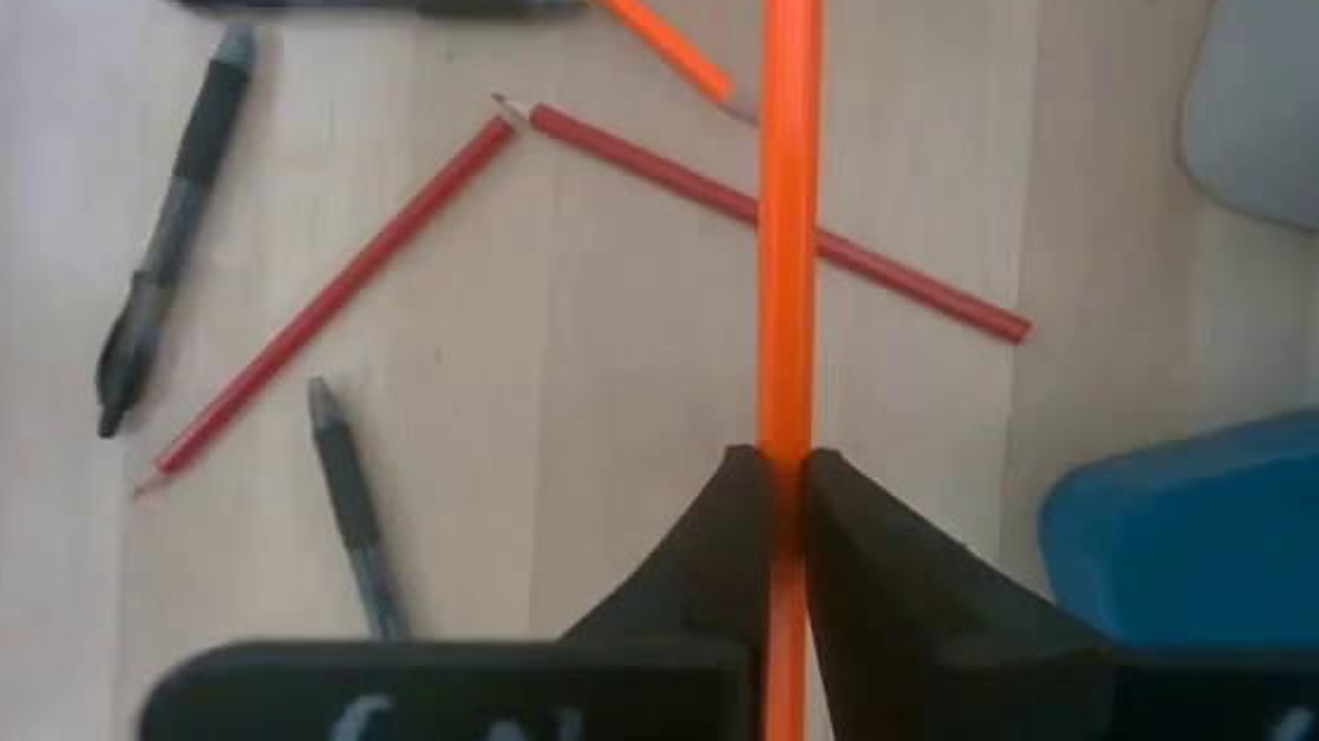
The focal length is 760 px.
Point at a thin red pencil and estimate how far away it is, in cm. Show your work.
Location: (497, 130)
Edges: (138, 494), (507, 122)
Size in the image = sqrt((507 - 138)**2 + (494 - 122)**2) = 524 px
True size ~ 17.5 cm
Distance = focal length * true size / size in the image = 760 * 17.5 / 524 = 25.4 cm
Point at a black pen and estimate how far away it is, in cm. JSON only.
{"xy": [330, 424], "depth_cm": 23.7}
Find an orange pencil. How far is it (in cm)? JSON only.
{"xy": [737, 99], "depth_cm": 22.8}
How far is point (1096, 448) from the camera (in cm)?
22.3
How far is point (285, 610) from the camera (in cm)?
24.8
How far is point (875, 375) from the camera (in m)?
0.229
